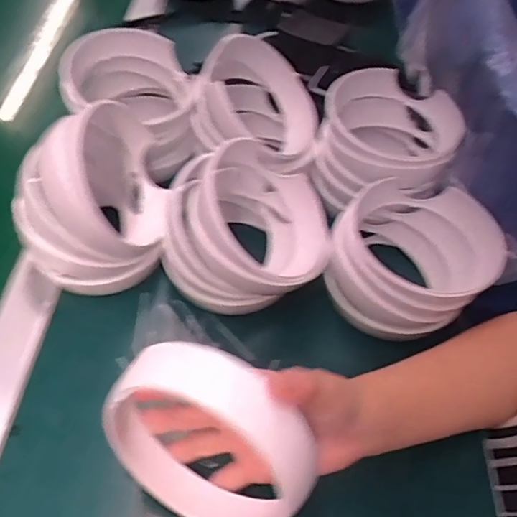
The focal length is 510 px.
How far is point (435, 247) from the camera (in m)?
0.381
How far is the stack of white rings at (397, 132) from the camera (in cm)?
47.9
